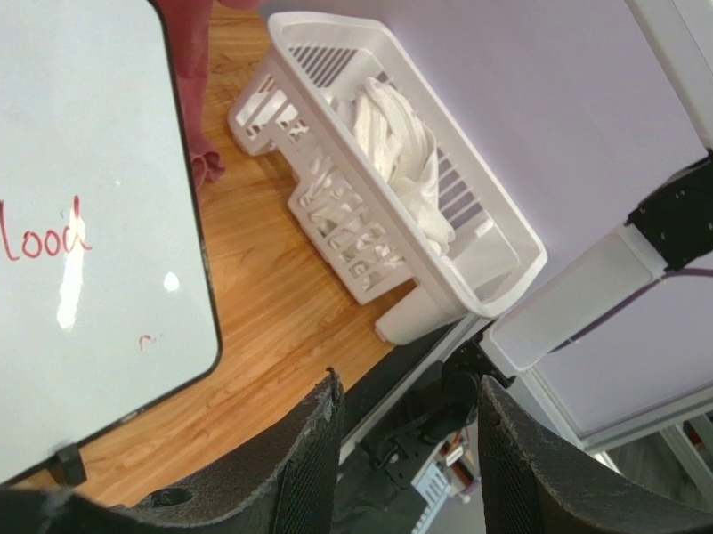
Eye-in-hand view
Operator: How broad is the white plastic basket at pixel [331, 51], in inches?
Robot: Roughly 15.0 in.
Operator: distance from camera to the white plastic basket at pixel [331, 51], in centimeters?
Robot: Somewhere near 78.2 cm.
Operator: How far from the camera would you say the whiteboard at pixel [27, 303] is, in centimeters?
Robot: 35.5 cm.
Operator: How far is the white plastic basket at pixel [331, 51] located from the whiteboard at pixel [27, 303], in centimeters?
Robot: Around 56.6 cm, point to point.
